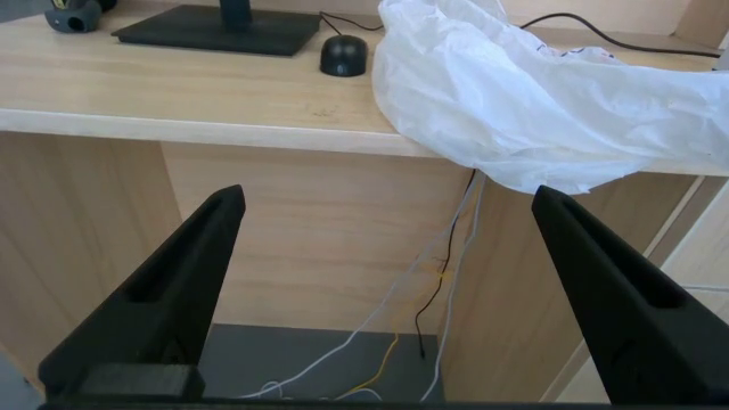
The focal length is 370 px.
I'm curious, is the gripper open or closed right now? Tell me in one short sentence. The gripper is open.
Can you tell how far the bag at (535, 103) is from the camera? Roughly 224 mm.
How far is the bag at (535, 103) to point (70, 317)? Roughly 791 mm.
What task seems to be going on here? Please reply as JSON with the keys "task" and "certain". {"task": "possibly approaching a desk to handle something on it, but nothing is being held yet", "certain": false}
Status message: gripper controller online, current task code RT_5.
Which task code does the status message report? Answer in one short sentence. The status message reports task code RT_5.
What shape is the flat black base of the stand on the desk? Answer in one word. Rectangular
